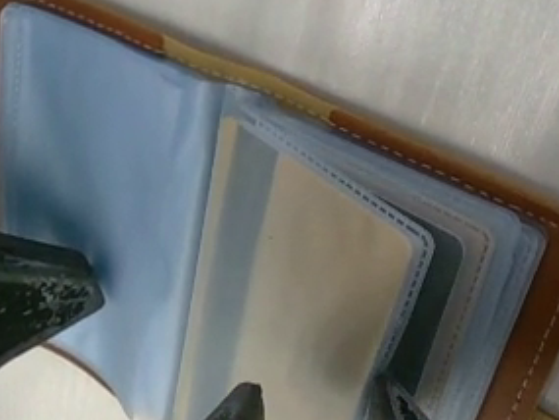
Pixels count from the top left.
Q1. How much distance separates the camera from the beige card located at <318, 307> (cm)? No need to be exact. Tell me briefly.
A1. The depth of the beige card located at <318, 307> is 16cm.

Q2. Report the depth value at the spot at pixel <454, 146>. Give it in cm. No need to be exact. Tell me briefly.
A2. Along the camera's viewing axis, the spot at pixel <454, 146> is 14cm out.

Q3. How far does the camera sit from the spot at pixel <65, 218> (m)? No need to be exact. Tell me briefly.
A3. In camera coordinates, the spot at pixel <65, 218> has a depth of 0.20m.

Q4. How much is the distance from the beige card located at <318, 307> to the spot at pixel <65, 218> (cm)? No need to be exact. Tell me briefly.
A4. The beige card located at <318, 307> and the spot at pixel <65, 218> are 8cm apart.

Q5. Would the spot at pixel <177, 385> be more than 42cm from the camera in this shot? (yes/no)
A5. no

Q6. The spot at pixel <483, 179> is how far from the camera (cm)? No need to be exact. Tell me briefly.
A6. The spot at pixel <483, 179> sits 14cm from the camera.

